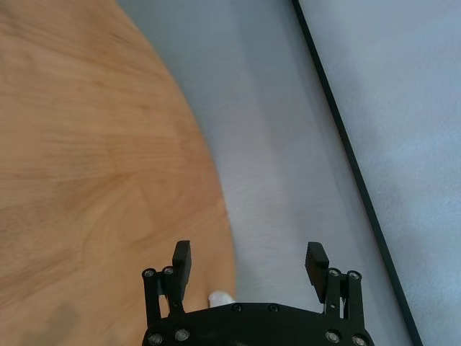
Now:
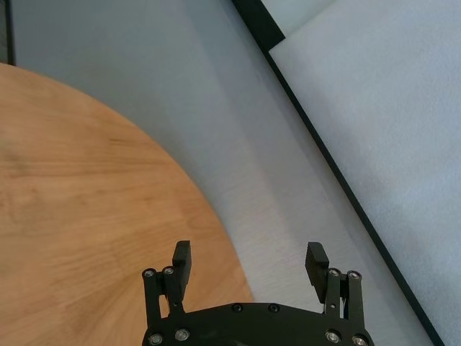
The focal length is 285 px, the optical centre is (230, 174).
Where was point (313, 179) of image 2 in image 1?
[312, 123]
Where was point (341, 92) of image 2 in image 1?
[358, 39]
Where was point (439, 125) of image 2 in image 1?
[447, 87]
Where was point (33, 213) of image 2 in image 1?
[27, 79]
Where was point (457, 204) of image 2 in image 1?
[444, 165]
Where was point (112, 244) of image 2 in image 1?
[106, 138]
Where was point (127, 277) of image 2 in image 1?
[119, 174]
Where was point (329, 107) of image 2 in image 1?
[343, 52]
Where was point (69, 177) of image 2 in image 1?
[67, 57]
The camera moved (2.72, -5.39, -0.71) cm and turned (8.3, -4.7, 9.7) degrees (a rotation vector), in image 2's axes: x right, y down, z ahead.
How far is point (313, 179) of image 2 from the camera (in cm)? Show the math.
Same point in image 1: (312, 123)
Lens distortion: small
Without the rotation = (312, 123) rotated by (-8.3, 4.7, -9.7) degrees = (330, 149)
Shift in y = 149 - 179 = -30 px
Pixels from centre = 149 - 174 = -25 px
Depth = (focal length * move down - pixels from centre * move ahead) / shift = (285 * (-5.39) - (-25) * (-0.71)) / (-30) = (-1536.15 - 17.75) / (-30) = -1553.9 / (-30) = 51.8 cm
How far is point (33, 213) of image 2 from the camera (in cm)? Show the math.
Same point in image 1: (27, 79)
Lens distortion: small
Without the rotation = (27, 79) rotated by (-8.3, 4.7, -9.7) degrees = (57, 157)
Shift in y = 157 - 213 = -56 px
Pixels from centre = 157 - 174 = -17 px
Depth = (focal length * move down - pixels from centre * move ahead) / shift = (285 * (-5.39) - (-17) * (-0.71)) / (-56) = (-1536.15 - 12.07) / (-56) = -1548.22 / (-56) = 27.6 cm
